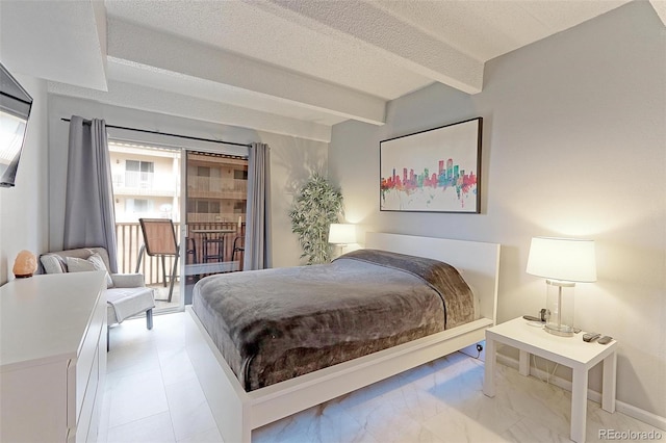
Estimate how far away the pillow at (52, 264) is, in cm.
260.4
